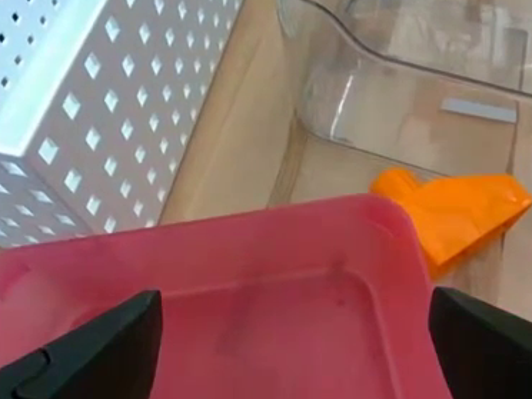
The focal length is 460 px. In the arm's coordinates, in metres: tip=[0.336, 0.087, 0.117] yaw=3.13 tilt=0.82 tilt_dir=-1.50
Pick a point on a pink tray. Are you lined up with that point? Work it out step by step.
Pink tray: at (226, 271)
Where the gripper would land if lowered vertically: (302, 384)
Offset right in the image ≈ -0.037 m
Offset up in the image ≈ 0.055 m
Image right, in the arm's axes = (cos(yaw), sin(yaw)) = (cos(3.13), sin(3.13)) = (-1.000, 0.012)
Image up, in the arm's axes = (-sin(yaw), cos(yaw)) = (-0.012, -1.000)
Move = offset right · image right + offset up · image up = -0.037 · (-1.000, 0.012) + 0.055 · (-0.012, -1.000) = (0.036, -0.055) m
New position = tip + move = (0.336, 0.087) + (0.036, -0.055) = (0.372, 0.032) m
Length of the move = √(0.036² + (-0.055)²) = 0.066 m
Lined up (within 0.02 m)? 0.066 ≥ 0.02, so no
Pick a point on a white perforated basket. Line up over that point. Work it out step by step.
White perforated basket: at (12, 79)
Where the gripper would land if lowered vertically: (302, 384)
Offset right in the image ≈ -0.192 m
Offset up in the image ≈ 0.203 m
Image right, in the arm's axes = (cos(yaw), sin(yaw)) = (cos(3.13), sin(3.13)) = (-1.000, 0.012)
Image up, in the arm's axes = (-sin(yaw), cos(yaw)) = (-0.012, -1.000)
Move = offset right · image right + offset up · image up = -0.192 · (-1.000, 0.012) + 0.203 · (-0.012, -1.000) = (0.190, -0.205) m
New position = tip + move = (0.336, 0.087) + (0.190, -0.205) = (0.526, -0.118) m
Length of the move = √(0.190² + (-0.205)²) = 0.280 m
Lined up before moving (within 0.02 m)? 0.280 ≥ 0.02, so no
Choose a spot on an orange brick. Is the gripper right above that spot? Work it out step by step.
Orange brick: at (456, 213)
Where the gripper would land if lowered vertically: (302, 384)
Offset right in the image ≈ 0.079 m
Offset up in the image ≈ 0.076 m
Image right, in the arm's axes = (cos(yaw), sin(yaw)) = (cos(3.13), sin(3.13)) = (-1.000, 0.012)
Image up, in the arm's axes = (-sin(yaw), cos(yaw)) = (-0.012, -1.000)
Move = offset right · image right + offset up · image up = 0.079 · (-1.000, 0.012) + 0.076 · (-0.012, -1.000) = (-0.080, -0.075) m
New position = tip + move = (0.336, 0.087) + (-0.080, -0.075) = (0.256, 0.012) m
Length of the move = √((-0.080)² + (-0.075)²) = 0.110 m
Lined up (within 0.02 m)? 0.110 ≥ 0.02, so no
